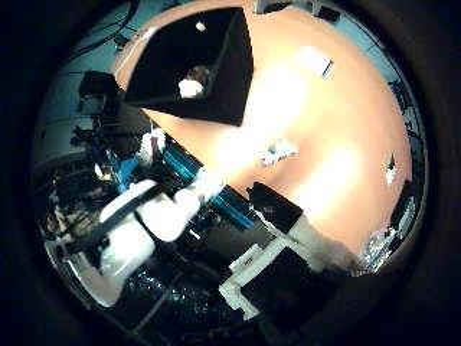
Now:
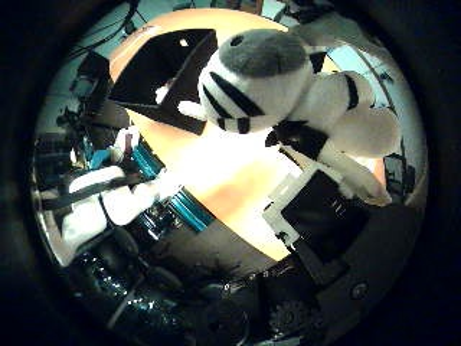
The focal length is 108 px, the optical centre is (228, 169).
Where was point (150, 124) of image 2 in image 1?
[179, 122]
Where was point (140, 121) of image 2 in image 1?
[166, 121]
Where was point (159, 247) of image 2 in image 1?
[199, 243]
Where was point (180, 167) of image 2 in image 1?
[222, 164]
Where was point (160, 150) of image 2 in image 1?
[195, 149]
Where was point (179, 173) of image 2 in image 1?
[221, 170]
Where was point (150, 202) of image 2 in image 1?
[196, 208]
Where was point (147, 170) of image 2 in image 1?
[183, 172]
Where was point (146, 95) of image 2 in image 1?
[167, 92]
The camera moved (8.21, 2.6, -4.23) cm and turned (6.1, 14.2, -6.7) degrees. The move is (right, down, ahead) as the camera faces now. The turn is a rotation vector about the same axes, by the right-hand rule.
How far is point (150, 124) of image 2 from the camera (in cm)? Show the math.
Same point in image 1: (179, 122)
Lens distortion: too large to triangulate
Depth by eye ≈ 46.6 cm
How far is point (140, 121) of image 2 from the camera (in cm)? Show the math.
Same point in image 1: (166, 121)
Lens distortion: too large to triangulate
Depth by eye ≈ 46.7 cm
